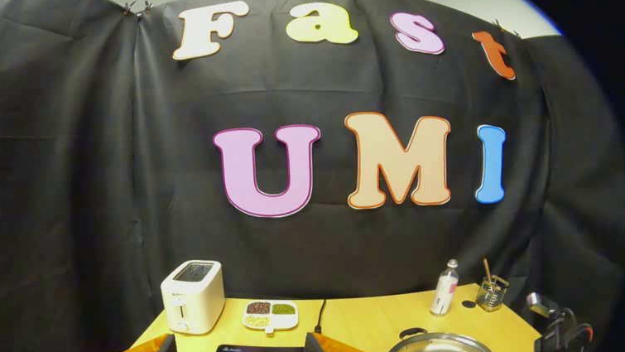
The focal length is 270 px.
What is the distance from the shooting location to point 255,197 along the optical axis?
0.77 meters

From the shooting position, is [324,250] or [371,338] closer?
[371,338]

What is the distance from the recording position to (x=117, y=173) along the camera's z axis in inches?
26.53

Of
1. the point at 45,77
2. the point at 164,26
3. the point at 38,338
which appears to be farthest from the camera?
the point at 164,26

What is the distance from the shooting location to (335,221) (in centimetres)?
76.8

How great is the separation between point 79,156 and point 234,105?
19.25 inches

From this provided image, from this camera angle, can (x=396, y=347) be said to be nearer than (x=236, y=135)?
Yes

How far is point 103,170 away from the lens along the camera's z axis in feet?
2.01

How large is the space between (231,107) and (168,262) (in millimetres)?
619

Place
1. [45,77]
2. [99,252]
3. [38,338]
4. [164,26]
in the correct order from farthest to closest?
[164,26]
[99,252]
[45,77]
[38,338]

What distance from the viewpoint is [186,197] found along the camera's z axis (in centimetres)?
75.3

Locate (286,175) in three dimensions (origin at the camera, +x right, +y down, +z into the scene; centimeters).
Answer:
(-7.6, -0.3, 76.9)

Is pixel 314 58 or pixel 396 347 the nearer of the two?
pixel 396 347

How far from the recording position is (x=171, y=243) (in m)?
0.74

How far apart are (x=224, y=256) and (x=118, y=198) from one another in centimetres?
41.0

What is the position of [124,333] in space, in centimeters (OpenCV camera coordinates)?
(-58.0, 56.9, 54.1)

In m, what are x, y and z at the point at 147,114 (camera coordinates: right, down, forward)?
(-0.533, -0.263, 0.753)

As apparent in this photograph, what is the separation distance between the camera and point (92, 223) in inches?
21.14

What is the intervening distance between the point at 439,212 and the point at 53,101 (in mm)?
1176

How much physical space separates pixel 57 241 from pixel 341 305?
2.739ft

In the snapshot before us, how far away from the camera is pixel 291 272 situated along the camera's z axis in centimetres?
76.6

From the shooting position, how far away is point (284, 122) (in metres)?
0.76

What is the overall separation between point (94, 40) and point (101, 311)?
1012 millimetres
